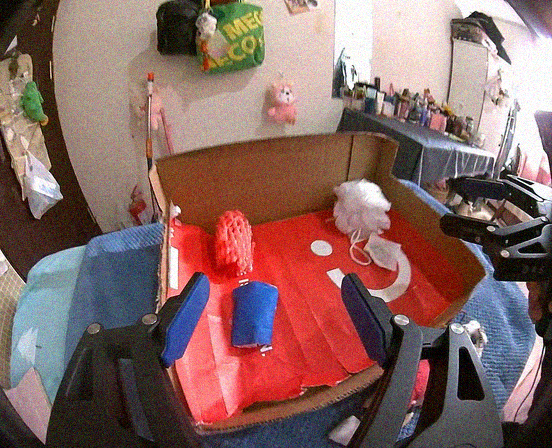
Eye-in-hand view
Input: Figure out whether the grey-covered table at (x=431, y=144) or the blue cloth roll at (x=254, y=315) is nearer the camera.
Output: The blue cloth roll is in front.
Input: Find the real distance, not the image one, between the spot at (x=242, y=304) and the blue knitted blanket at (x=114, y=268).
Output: That's roughly 8.4 inches.
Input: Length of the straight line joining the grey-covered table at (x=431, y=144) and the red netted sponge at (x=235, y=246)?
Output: That's roughly 38.0 inches.
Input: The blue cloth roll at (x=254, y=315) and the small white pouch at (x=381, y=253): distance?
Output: Somewhere around 7.7 inches.
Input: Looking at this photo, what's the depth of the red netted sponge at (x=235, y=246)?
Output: That's 9.6 inches.
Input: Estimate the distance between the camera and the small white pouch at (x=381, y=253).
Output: 10.8 inches, roughly.
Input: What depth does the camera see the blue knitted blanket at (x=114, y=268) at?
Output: Close to 9.9 inches.
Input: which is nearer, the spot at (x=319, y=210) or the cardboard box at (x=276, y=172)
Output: The cardboard box at (x=276, y=172) is closer.
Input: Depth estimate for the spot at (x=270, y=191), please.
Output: I'd estimate 12.0 inches.
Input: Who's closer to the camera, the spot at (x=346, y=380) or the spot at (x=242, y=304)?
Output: Should be the spot at (x=346, y=380).
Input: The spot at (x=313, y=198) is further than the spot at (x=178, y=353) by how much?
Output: My estimate is 10.8 inches.
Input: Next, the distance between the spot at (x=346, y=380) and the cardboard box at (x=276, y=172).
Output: Around 10.3 inches.
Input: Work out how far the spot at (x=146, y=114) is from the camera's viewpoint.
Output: Looks like 32.3 inches.
